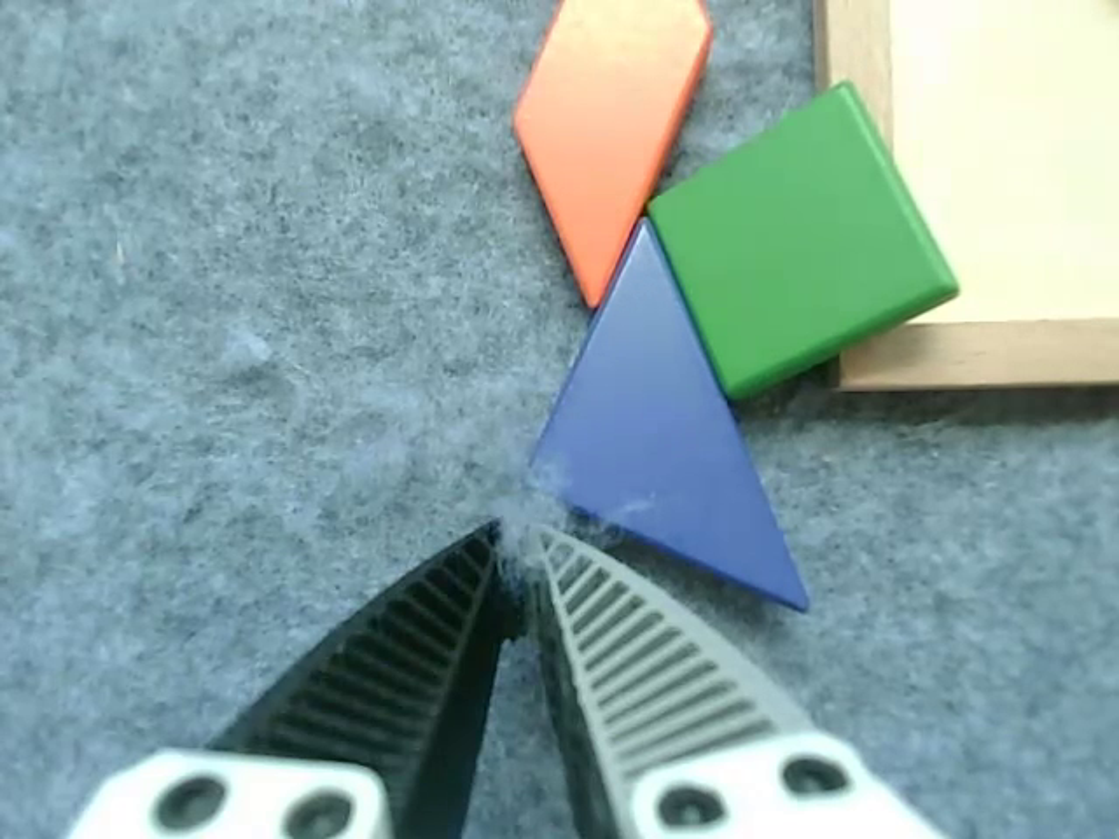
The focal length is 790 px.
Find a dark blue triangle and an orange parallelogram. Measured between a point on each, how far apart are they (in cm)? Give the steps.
Dark blue triangle: at (665, 439), depth ≈ 12.0 cm
Orange parallelogram: at (611, 119), depth ≈ 12.6 cm
Difference across the image ≈ 5.1 cm
Depth difference = 12.6 - 12.0 = 0.6 cm
Distance = √(difference across the image² + depth difference²) = √(5.1² + 0.6²) = 5.1 cm
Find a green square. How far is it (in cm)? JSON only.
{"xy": [801, 242], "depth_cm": 11.6}
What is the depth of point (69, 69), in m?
0.143
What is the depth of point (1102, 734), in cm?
12.3
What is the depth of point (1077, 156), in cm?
12.6
